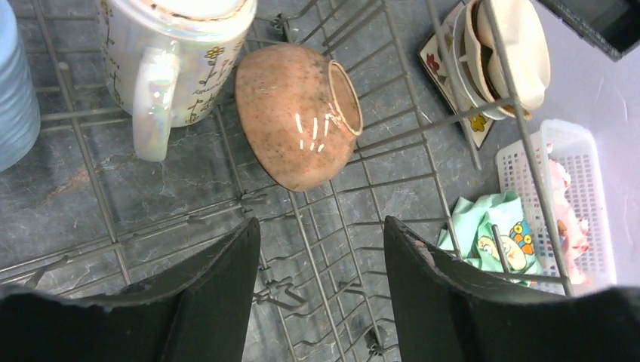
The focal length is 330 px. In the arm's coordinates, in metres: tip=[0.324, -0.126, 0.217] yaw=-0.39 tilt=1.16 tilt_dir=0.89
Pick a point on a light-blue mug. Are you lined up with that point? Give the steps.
Light-blue mug: at (19, 101)
Going straight down, the gripper lands at: (208, 235)
Gap right in the picture ≈ -0.130 m
Gap up in the picture ≈ 0.066 m
Picture right, in the arm's axes = (cos(yaw), sin(yaw)) = (cos(-0.39), sin(-0.39)) = (0.925, -0.380)
Picture up, in the arm's axes = (-sin(yaw), cos(yaw)) = (0.380, 0.925)
Move = gap right × picture right + gap up × picture up = -0.130 × (0.925, -0.380) + 0.066 × (0.380, 0.925) = (-0.095, 0.110) m
Goal = tip + move = (0.324, -0.126) + (-0.095, 0.110) = (0.229, -0.016) m
Length of the move = √((-0.095)² + 0.110²) = 0.145 m
Lined up (within 0.02 m)? 0.145 ≥ 0.02, so no
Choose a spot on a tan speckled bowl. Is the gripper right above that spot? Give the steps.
Tan speckled bowl: at (296, 98)
Going straight down, the gripper lands at: (208, 235)
Gap right in the picture ≈ 0.022 m
Gap up in the picture ≈ 0.092 m
Picture right, in the arm's axes = (cos(yaw), sin(yaw)) = (cos(-0.39), sin(-0.39)) = (0.925, -0.380)
Picture up, in the arm's axes = (-sin(yaw), cos(yaw)) = (0.380, 0.925)
Move = gap right × picture right + gap up × picture up = 0.022 × (0.925, -0.380) + 0.092 × (0.380, 0.925) = (0.055, 0.077) m
Goal = tip + move = (0.324, -0.126) + (0.055, 0.077) = (0.379, -0.049) m
Length of the move = √(0.055² + 0.077²) = 0.095 m
Lined up (within 0.02 m)? 0.095 ≥ 0.02, so no
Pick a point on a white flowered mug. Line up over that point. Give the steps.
White flowered mug: at (172, 39)
Going straight down, the gripper lands at: (208, 235)
Gap right in the picture ≈ -0.064 m
Gap up in the picture ≈ 0.096 m
Picture right, in the arm's axes = (cos(yaw), sin(yaw)) = (cos(-0.39), sin(-0.39)) = (0.925, -0.380)
Picture up, in the arm's axes = (-sin(yaw), cos(yaw)) = (0.380, 0.925)
Move = gap right × picture right + gap up × picture up = -0.064 × (0.925, -0.380) + 0.096 × (0.380, 0.925) = (-0.023, 0.113) m
Goal = tip + move = (0.324, -0.126) + (-0.023, 0.113) = (0.301, -0.013) m
Length of the move = √((-0.023)² + 0.113²) = 0.115 m
Lined up already (within 0.02 m)? 0.115 ≥ 0.02, so no
